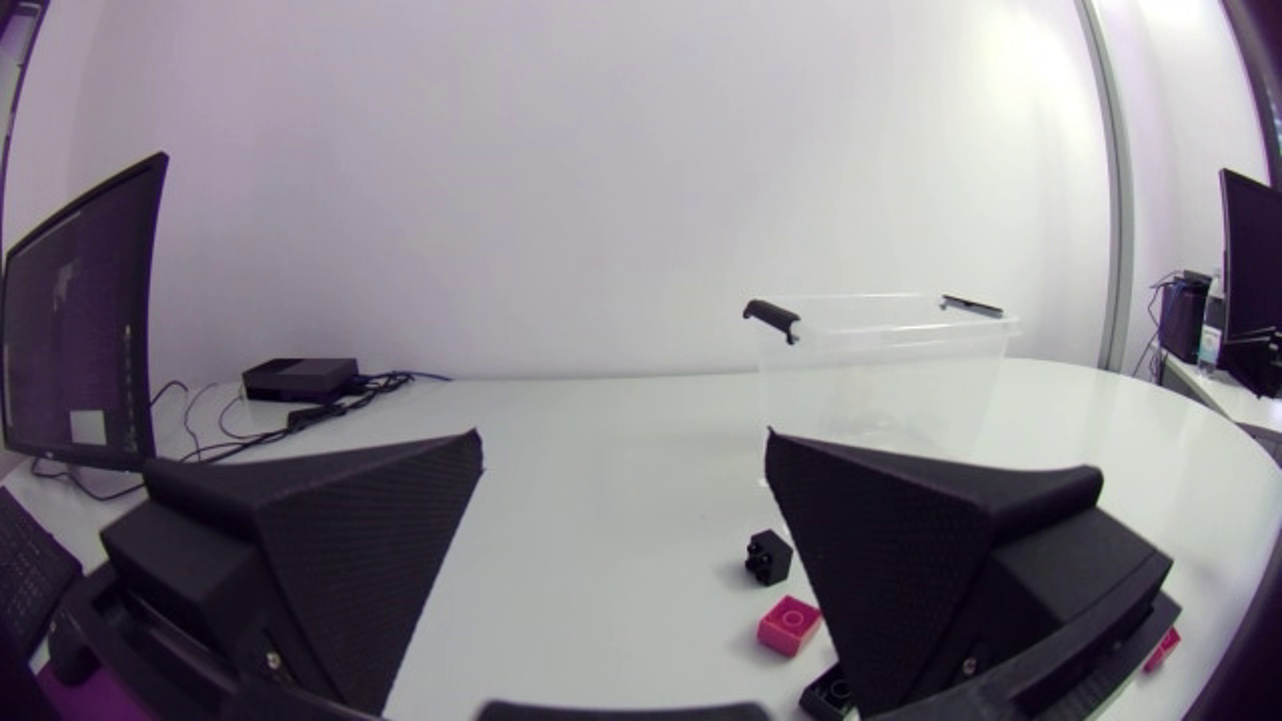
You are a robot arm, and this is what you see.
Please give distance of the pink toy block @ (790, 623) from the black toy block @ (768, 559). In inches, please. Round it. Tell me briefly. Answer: distance from the pink toy block @ (790, 623) to the black toy block @ (768, 559) is roughly 2 inches
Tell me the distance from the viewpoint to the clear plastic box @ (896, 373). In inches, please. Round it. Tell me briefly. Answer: The depth of the clear plastic box @ (896, 373) is 13 inches.
